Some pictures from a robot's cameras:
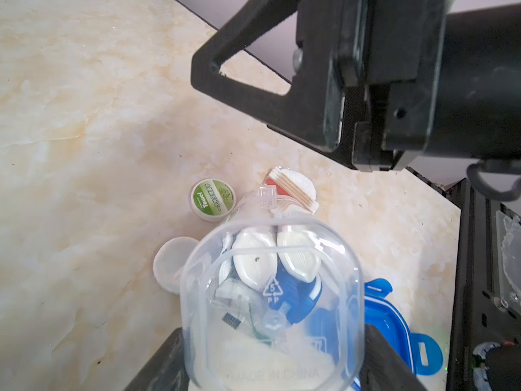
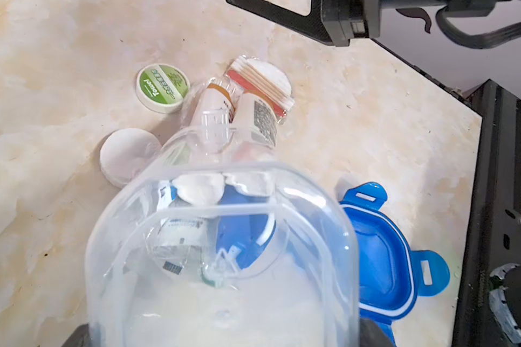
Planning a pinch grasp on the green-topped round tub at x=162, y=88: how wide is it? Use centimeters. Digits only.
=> 4.5
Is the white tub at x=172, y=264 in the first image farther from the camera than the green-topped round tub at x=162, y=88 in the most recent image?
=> No.
